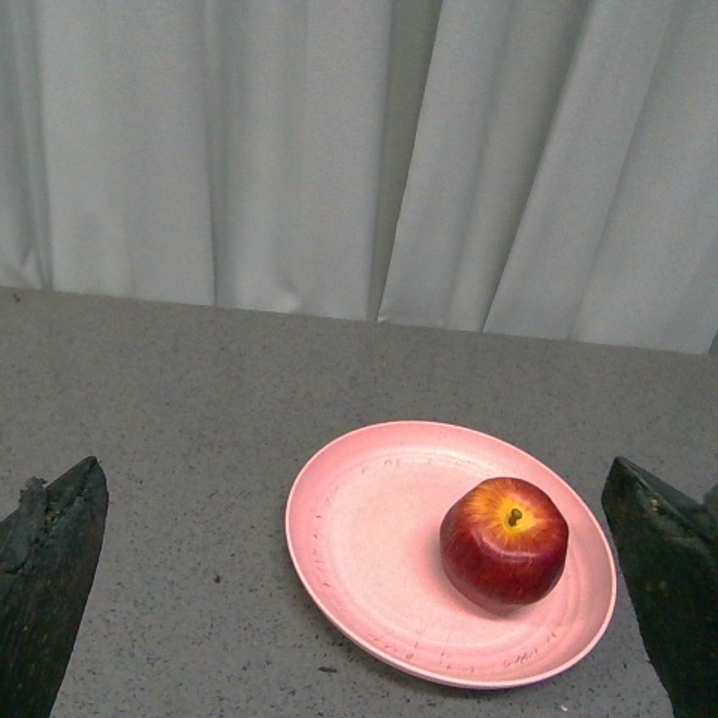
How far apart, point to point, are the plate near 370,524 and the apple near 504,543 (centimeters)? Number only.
11.8
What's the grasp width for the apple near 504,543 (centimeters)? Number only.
8.2
